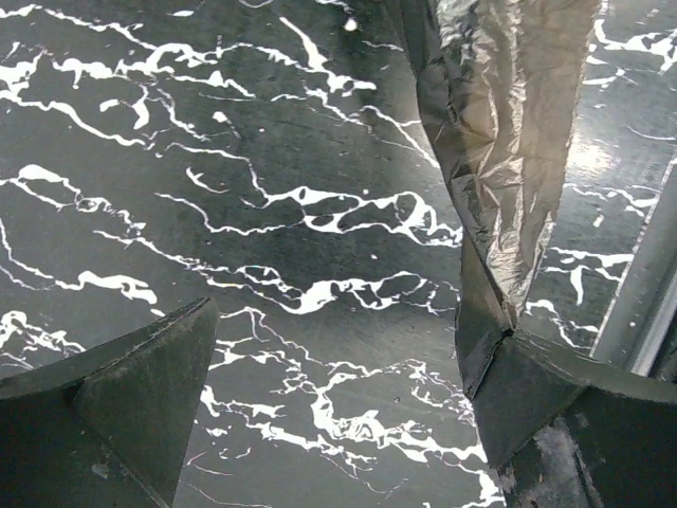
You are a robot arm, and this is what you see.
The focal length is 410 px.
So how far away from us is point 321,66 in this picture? 23.3cm, roughly.
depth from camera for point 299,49 Estimated at 23.2cm.
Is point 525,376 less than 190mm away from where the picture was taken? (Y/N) Y
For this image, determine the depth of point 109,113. 24.5cm.
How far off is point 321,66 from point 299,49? Best guess: 1.5cm.
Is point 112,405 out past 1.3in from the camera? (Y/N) Y
